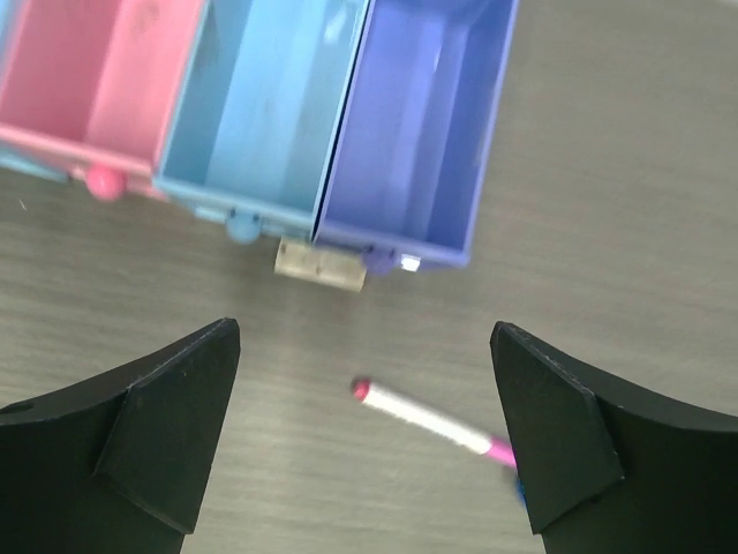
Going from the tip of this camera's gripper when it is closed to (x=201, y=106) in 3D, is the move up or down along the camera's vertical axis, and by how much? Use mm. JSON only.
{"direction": "up", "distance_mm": 106}

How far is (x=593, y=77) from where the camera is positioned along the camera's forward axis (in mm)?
315

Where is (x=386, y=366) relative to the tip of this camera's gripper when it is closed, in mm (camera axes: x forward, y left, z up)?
(138, -13, -39)

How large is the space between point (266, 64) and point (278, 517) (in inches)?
11.07

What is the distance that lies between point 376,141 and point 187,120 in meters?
0.12

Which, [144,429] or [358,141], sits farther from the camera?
[358,141]

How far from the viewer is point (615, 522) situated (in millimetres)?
75

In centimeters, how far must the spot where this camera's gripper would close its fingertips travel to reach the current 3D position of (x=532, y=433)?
6.1

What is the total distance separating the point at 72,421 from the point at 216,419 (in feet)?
0.21

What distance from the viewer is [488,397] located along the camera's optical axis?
296 millimetres

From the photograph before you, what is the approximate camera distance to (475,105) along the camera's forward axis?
0.26 meters

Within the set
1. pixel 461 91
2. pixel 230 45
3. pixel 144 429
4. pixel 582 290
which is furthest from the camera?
pixel 582 290

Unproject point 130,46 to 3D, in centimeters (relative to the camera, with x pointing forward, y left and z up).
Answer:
(26.9, 14.4, 13.8)

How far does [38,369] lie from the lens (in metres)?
0.26

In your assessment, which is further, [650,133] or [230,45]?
[650,133]

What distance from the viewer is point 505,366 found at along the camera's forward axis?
13.3 cm

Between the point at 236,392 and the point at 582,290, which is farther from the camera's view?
the point at 582,290

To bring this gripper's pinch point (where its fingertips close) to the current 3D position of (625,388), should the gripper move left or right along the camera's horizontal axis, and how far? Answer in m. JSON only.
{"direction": "right", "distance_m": 0.054}

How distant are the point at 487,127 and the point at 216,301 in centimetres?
18.5

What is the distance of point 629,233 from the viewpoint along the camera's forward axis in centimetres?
31.5

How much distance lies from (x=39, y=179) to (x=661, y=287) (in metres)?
0.41

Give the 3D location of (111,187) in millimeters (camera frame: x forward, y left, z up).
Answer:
(220, 127, 44)

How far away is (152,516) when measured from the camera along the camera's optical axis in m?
0.09

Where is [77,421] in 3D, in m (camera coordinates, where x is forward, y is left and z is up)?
(0.068, 0.045, -0.022)

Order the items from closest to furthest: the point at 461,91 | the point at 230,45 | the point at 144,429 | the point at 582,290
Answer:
the point at 144,429, the point at 230,45, the point at 461,91, the point at 582,290

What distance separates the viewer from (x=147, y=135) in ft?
0.88

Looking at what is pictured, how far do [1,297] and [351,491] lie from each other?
23.6 cm
